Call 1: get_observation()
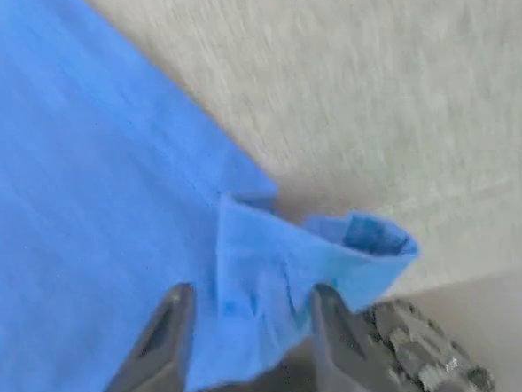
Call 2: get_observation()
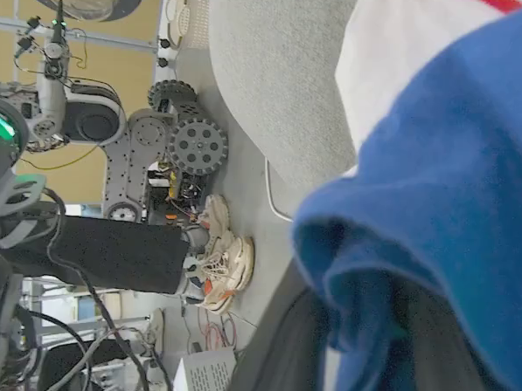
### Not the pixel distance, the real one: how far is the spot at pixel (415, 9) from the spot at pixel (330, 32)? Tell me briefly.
About 6.4 cm apart.

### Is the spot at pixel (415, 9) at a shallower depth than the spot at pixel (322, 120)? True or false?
true

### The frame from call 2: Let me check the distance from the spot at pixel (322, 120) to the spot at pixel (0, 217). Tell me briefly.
Roughly 14.6 cm.

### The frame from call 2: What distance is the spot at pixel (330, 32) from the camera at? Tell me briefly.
Looks like 19.2 cm.

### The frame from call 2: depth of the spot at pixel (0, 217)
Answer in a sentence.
It's roughly 21.8 cm from the lens.

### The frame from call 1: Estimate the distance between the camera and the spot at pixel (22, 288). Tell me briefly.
15.6 cm.

